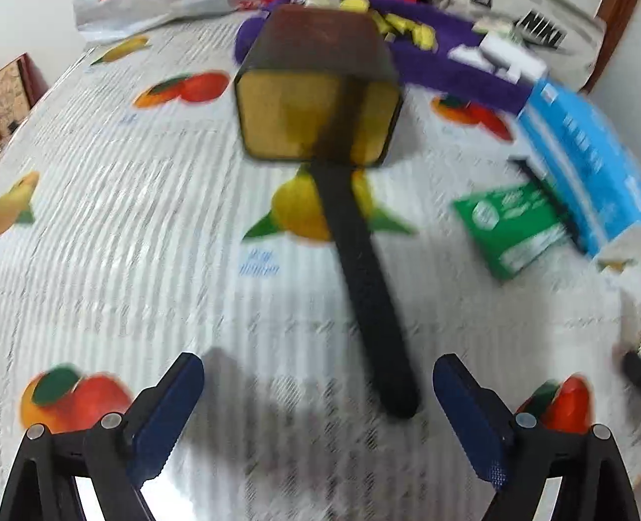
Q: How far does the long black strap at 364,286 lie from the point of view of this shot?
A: 134 millimetres
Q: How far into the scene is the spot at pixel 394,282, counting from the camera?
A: 140 millimetres
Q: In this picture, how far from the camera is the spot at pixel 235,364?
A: 117 millimetres
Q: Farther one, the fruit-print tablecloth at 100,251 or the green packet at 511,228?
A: The green packet
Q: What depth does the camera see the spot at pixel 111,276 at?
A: 128 millimetres
